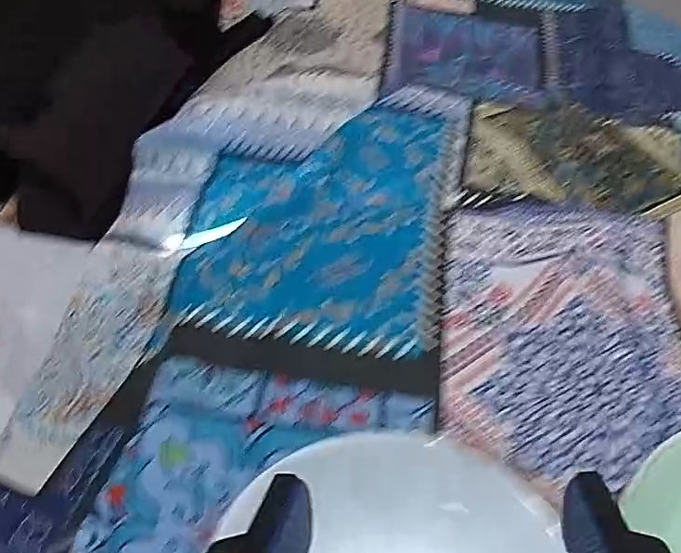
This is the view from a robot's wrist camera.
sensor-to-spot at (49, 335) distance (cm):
47
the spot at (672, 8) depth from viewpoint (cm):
134
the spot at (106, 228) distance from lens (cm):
51
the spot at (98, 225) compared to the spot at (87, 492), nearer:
spot at (87, 492)
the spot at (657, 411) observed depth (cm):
27
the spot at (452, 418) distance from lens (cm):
29
